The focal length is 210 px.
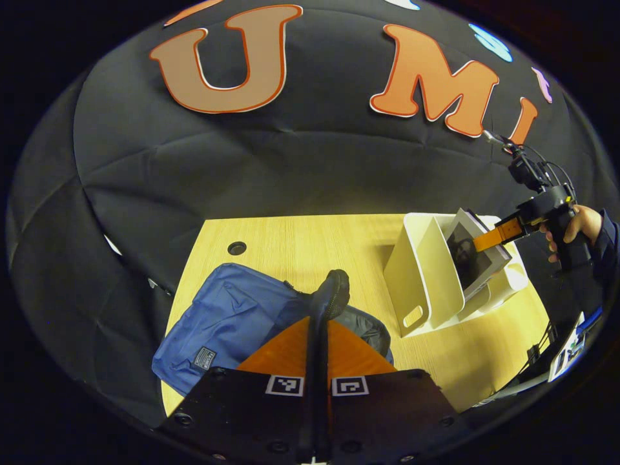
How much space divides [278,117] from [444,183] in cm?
54.1

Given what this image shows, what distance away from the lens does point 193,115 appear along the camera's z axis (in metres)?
0.339

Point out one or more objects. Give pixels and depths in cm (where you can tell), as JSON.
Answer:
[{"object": "table", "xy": [301, 239], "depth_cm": 59.8}, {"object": "blue schoolbag", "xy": [230, 320]}, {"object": "white bookshelf", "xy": [423, 278]}]

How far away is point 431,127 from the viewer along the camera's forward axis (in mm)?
384

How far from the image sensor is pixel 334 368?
0.254ft

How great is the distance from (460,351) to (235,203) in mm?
770

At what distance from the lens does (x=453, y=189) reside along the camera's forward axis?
57.6 cm

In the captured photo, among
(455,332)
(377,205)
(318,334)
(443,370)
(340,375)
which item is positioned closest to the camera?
(340,375)

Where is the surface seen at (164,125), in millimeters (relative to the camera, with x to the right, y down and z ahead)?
(-340, -285, 328)

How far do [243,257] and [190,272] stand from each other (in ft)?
0.537

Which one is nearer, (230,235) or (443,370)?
(443,370)

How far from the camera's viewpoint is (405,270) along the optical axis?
0.388 m

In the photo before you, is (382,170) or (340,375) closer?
(340,375)

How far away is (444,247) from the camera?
36.1 cm

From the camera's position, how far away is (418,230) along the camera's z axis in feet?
1.423

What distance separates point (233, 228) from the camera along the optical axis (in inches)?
24.67

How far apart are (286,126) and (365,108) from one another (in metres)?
0.176

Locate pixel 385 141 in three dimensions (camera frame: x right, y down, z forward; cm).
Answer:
(18.1, -25.2, 43.2)
